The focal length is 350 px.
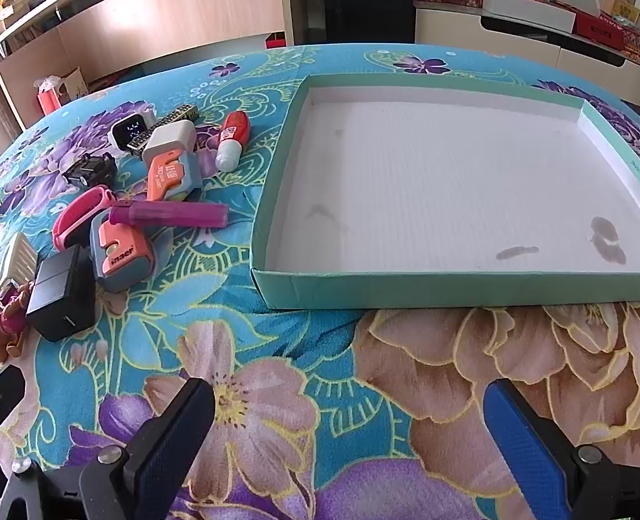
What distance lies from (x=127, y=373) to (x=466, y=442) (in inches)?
6.59

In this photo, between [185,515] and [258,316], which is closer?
[185,515]

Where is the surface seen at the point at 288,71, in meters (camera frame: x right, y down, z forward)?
(-0.040, -0.225, 0.371)

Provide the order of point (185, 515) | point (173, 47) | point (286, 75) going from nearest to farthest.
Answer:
1. point (185, 515)
2. point (286, 75)
3. point (173, 47)

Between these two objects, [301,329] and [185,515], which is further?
[301,329]

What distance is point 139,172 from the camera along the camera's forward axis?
0.282 metres

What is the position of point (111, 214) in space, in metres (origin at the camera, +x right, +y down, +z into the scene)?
(-0.135, -0.031, 0.195)

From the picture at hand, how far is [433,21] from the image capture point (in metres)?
1.052

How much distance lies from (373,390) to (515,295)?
0.272 feet

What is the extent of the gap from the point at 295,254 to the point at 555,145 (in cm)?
25.3

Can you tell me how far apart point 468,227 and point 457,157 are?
7.5 cm

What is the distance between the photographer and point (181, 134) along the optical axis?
0.268 metres

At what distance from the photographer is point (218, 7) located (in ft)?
3.759

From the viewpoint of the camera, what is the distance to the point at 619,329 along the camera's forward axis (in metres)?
0.138

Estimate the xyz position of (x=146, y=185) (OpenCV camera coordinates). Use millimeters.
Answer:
(-149, -66, 267)

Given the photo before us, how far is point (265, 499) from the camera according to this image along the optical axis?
4.53 inches

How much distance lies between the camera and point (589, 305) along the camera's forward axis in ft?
0.500

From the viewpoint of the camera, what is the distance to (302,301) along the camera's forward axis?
0.537ft

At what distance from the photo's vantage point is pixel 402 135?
26.3 centimetres

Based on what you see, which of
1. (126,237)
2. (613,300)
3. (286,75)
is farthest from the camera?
(286,75)

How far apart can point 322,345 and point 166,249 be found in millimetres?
125

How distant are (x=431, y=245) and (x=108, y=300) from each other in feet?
0.659
